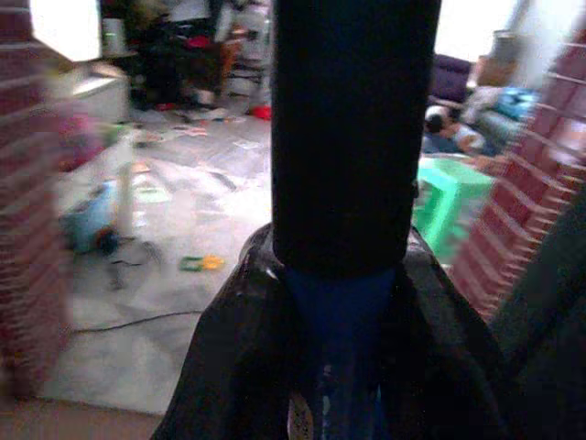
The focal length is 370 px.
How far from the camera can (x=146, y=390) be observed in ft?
2.919

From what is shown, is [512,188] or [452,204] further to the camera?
[452,204]

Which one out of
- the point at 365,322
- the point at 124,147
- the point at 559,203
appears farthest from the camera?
the point at 124,147

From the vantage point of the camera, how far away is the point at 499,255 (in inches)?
27.34

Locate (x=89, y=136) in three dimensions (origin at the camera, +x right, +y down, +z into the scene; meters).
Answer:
(-0.504, -0.198, 0.930)

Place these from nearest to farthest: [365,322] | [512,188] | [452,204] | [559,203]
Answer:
1. [365,322]
2. [559,203]
3. [512,188]
4. [452,204]

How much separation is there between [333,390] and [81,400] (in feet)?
3.259

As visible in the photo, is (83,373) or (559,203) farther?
(83,373)

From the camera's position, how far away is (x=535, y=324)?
0.670 metres

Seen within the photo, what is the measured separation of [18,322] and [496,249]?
92.8cm

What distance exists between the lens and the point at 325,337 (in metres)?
0.068

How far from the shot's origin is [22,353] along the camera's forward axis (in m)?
0.769

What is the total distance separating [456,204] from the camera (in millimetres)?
1413

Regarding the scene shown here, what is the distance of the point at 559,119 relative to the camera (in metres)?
0.614

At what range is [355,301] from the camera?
64 mm

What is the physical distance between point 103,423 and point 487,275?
86.7 centimetres

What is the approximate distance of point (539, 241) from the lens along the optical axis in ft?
2.008

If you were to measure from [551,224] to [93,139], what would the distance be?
1003 mm

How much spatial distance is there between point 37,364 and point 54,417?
0.395ft

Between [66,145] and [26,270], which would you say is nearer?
[26,270]

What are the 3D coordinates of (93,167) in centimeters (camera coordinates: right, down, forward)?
(-50.6, -12.4, 95.5)

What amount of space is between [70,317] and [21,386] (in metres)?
0.164

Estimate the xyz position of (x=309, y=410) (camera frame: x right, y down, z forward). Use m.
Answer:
(0.004, 0.040, 0.076)
